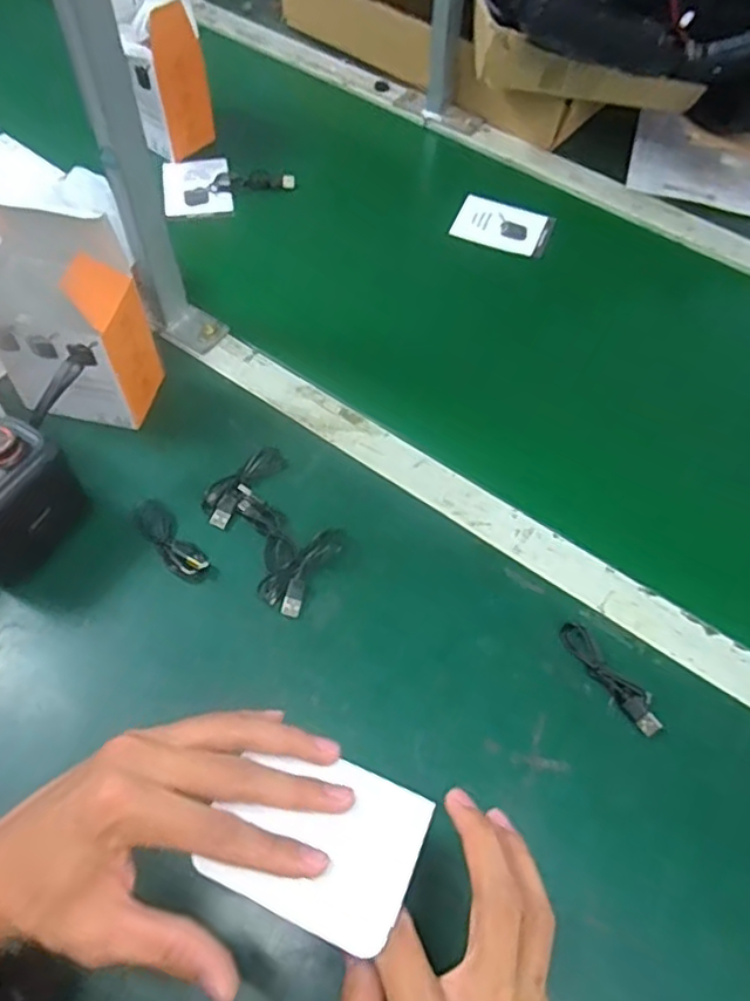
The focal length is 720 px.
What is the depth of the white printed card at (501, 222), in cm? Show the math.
Opposite edges: (456, 214), (546, 240)
True span ~ 10.1 cm
Span in pixels = sqrt((546 - 456)**2 + (240 - 214)**2) = 94 px
Distance from the camera = focal length * true span / span in pixels = 720 * 10.1 / 94 = 77.4 cm
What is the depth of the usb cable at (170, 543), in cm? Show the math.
Opposite edges: (141, 502), (204, 581)
True span ~ 7.5 cm
Span in pixels = sqrt((204 - 141)**2 + (581 - 502)**2) = 101 px
Distance from the camera = focal length * true span / span in pixels = 720 * 7.5 / 101 = 53.5 cm
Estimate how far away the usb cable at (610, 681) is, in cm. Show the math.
Opposite edges: (564, 623), (660, 732)
True span ~ 10.2 cm
Span in pixels = sqrt((660 - 564)**2 + (732 - 623)**2) = 145 px
Distance from the camera = focal length * true span / span in pixels = 720 * 10.2 / 145 = 50.6 cm
